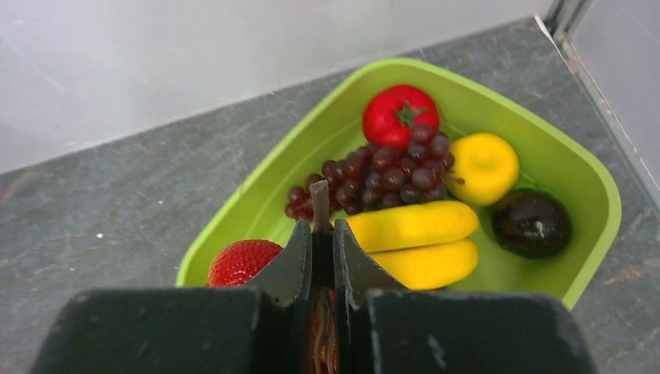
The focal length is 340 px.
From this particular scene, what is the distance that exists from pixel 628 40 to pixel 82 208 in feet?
2.33

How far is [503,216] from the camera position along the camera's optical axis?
0.31 metres

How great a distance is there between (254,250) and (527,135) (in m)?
0.28

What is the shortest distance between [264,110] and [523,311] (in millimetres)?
468

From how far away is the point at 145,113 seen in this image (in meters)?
0.48

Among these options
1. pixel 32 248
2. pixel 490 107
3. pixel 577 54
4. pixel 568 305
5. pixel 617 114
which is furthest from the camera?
pixel 32 248

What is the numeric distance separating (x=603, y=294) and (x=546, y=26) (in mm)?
339

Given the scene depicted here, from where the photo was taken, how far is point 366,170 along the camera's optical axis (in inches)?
12.62

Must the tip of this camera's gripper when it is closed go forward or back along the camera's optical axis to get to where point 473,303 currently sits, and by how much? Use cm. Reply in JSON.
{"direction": "back", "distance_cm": 11.7}

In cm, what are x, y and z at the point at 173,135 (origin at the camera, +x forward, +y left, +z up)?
(49.1, 22.8, 7.8)

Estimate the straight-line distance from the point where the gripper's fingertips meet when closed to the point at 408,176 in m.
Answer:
0.17

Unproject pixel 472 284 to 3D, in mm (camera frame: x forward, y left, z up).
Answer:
(334, -144, -96)

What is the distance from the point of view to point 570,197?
0.994 feet

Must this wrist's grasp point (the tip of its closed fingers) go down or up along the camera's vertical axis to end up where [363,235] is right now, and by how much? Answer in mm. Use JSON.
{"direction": "down", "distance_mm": 23}

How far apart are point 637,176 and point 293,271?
16.39 inches

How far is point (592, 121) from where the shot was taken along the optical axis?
1.217ft

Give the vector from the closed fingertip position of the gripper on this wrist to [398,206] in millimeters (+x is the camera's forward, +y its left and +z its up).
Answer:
(157, -65, 1)

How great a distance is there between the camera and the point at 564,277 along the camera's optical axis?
0.27 metres

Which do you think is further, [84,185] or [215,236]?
[84,185]

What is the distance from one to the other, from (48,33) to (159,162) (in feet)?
0.62

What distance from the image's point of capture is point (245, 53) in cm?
41.6

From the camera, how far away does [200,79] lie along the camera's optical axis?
0.44m

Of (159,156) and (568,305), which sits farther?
(159,156)

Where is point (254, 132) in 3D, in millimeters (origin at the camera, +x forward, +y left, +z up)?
(462, 102, 77)

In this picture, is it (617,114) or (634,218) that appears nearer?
(634,218)

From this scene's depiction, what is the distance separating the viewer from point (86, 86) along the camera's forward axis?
0.42 metres

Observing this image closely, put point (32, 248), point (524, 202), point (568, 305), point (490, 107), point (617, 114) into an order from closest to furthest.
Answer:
point (568, 305) → point (524, 202) → point (490, 107) → point (617, 114) → point (32, 248)
